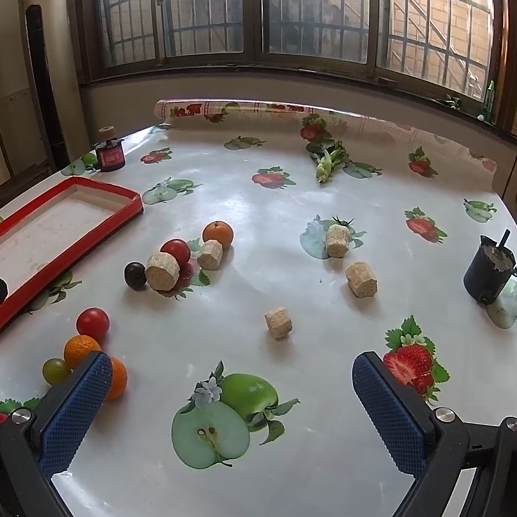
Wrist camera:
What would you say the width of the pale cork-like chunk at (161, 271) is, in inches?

around 1.4 inches

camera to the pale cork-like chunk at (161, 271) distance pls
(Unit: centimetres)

around 29.1 centimetres

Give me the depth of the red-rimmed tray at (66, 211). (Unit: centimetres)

around 43.9 centimetres

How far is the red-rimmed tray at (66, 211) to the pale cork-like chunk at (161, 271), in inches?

around 11.0 inches

